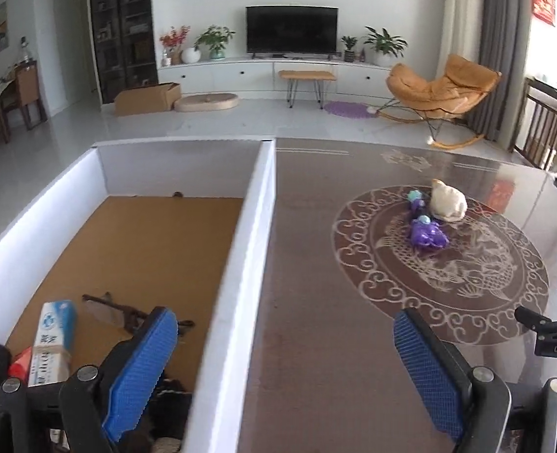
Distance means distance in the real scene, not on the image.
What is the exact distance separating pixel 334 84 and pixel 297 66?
0.385 meters

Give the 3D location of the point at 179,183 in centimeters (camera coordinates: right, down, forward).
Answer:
(-16.0, -7.0, 46.9)

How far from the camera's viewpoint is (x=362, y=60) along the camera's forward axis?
2.567 meters

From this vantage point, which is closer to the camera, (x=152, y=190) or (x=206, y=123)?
(x=152, y=190)

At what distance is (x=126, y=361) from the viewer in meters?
0.074

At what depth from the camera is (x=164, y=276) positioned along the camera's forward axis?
0.345 metres

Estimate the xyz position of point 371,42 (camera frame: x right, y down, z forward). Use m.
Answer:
(0.887, -1.777, 2.425)

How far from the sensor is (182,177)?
462 mm

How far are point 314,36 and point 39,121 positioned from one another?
3.689 m

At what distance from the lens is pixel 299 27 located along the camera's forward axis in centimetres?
243.6

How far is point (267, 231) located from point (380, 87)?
2741 mm

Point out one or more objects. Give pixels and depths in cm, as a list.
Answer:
- dark table (330, 380): 24.7 cm

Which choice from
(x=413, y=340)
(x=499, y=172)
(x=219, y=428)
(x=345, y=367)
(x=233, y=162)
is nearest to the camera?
(x=413, y=340)

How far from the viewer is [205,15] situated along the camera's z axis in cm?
241.3

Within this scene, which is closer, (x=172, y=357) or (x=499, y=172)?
(x=172, y=357)

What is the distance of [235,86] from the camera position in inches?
106.15

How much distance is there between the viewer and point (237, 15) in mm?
2408

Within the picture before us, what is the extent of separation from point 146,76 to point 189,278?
3.163 meters
